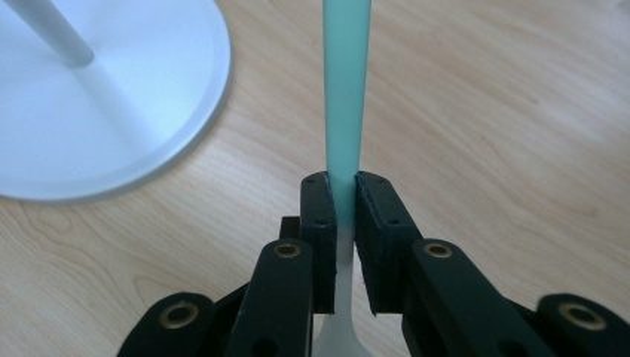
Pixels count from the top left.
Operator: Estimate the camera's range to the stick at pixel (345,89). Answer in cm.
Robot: 8.3
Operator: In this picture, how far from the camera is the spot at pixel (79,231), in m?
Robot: 0.201
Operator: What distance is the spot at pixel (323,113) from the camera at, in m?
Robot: 0.240
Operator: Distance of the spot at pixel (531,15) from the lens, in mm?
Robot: 288
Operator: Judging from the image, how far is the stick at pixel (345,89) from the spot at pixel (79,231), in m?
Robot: 0.202
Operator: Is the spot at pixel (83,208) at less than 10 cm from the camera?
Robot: No.
